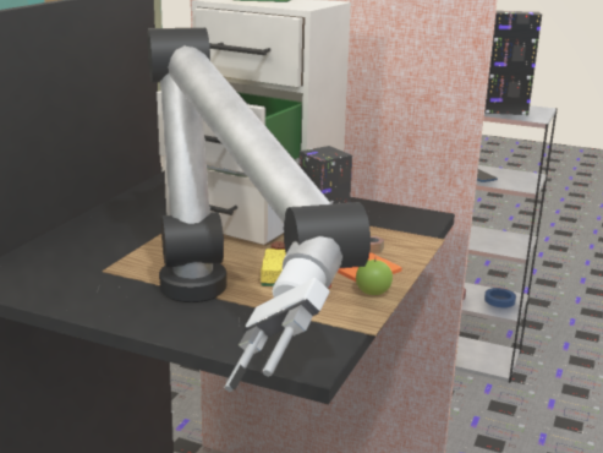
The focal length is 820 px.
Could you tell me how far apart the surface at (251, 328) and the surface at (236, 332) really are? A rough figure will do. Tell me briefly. Close to 1 foot.
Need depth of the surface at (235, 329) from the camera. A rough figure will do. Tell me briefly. The depth is 4 feet.
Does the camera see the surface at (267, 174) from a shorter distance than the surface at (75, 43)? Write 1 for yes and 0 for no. 1
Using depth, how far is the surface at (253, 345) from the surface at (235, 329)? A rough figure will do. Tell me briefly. The distance is about 1 foot.
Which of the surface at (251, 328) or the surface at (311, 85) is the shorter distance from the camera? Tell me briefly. It's the surface at (251, 328).
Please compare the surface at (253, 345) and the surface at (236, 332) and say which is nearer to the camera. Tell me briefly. That would be the surface at (253, 345).
